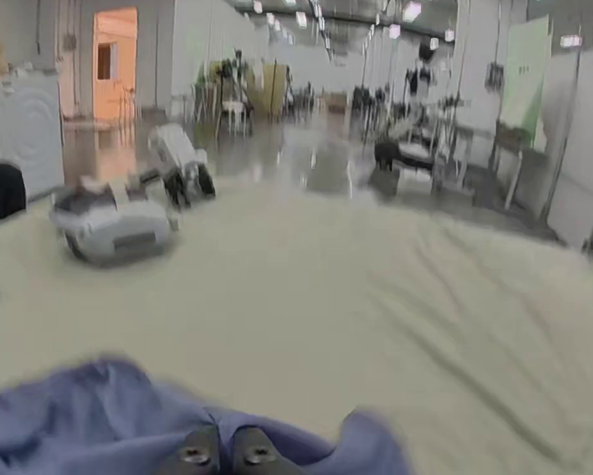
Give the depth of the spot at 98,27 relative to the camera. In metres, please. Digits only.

5.756

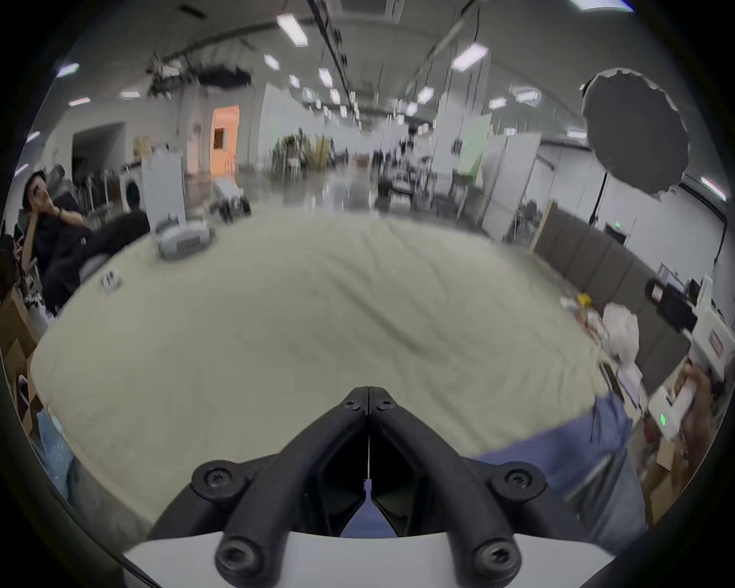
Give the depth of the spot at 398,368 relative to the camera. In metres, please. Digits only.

0.321

